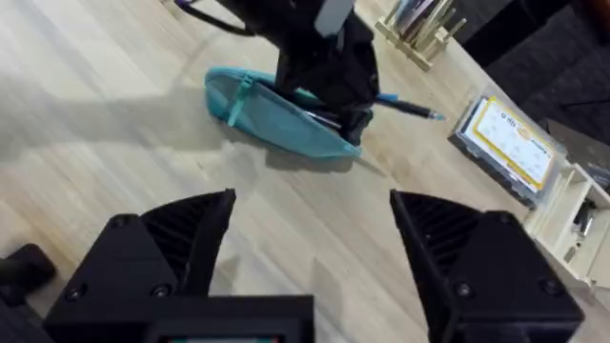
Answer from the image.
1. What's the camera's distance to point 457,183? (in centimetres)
58.8 cm
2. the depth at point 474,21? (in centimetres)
207.7 cm
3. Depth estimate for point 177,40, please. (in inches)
20.3 in
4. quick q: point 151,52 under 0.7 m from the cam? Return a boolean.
true
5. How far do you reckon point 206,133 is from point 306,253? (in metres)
0.219 m
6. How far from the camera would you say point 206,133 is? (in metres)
0.489 m
